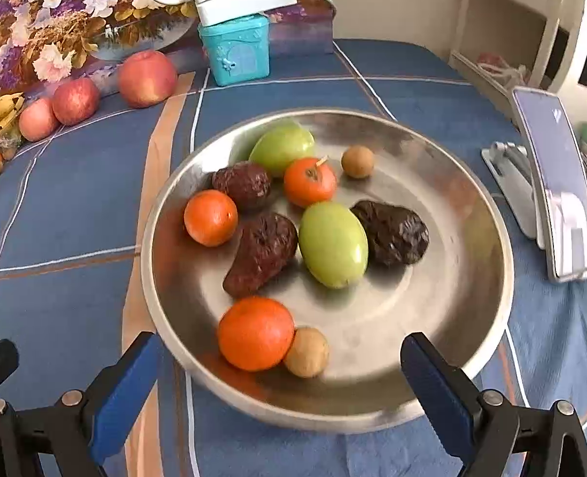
Input: Depth reading at the stand seen at (514, 184), in cm?
Output: 21.9 cm.
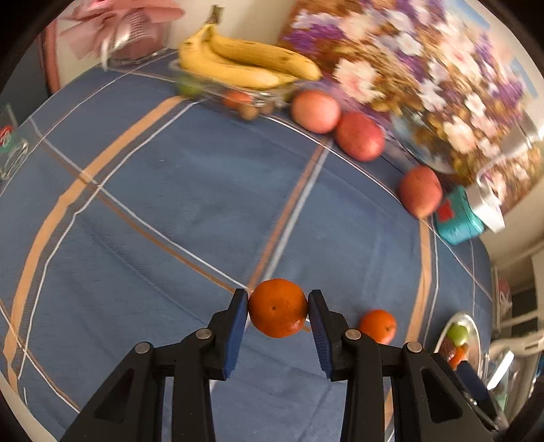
Input: Depth reading at the worktop seen at (170, 221), in cm?
Output: 16.8 cm.
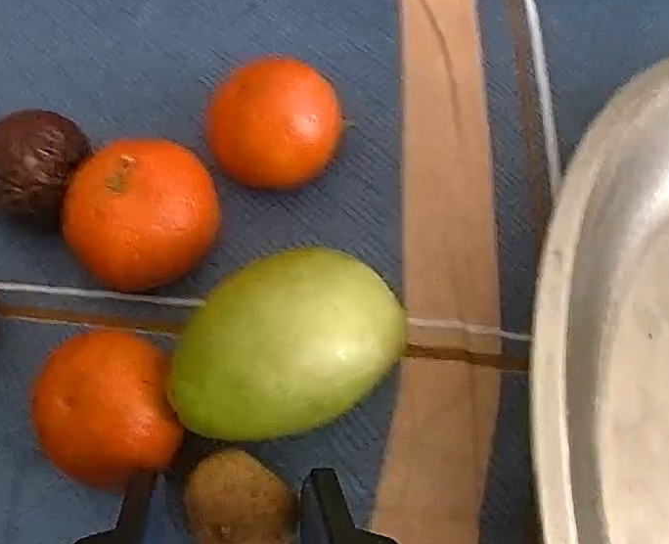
Input: Depth reading at the surface at (88, 152), in cm?
Output: 15.1 cm.
